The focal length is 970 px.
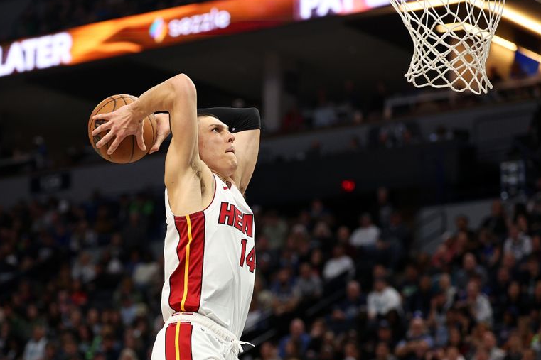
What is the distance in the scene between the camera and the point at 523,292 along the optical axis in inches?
446

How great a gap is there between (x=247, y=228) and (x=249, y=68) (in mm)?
16980

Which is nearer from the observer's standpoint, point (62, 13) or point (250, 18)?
point (250, 18)

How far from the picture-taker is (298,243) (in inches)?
588

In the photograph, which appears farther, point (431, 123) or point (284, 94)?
point (284, 94)

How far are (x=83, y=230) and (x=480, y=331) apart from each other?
9980mm

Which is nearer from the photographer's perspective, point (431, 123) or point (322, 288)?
point (322, 288)

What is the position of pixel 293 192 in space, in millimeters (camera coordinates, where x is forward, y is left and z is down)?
(17659, -428, 233)

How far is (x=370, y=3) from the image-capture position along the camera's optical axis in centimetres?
1552

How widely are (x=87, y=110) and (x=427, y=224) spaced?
11311 mm

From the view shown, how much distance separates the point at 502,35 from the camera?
21.0ft

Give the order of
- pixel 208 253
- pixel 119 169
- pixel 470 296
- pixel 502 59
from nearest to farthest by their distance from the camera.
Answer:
pixel 208 253
pixel 470 296
pixel 502 59
pixel 119 169

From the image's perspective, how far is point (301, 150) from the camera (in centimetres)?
1869

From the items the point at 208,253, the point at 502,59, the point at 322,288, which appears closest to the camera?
the point at 208,253

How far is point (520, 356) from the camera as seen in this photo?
388 inches

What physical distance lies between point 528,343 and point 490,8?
5272 mm

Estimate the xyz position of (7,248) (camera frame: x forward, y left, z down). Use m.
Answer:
(18.79, 5.11, 1.33)

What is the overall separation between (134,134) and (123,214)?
14288 millimetres

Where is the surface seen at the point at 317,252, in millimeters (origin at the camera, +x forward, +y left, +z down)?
(14263, -691, 1069)

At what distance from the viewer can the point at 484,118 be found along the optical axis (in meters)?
16.5

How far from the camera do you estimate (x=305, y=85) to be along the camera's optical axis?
22158mm

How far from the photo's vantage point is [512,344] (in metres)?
10.1

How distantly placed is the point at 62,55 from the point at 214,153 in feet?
50.5
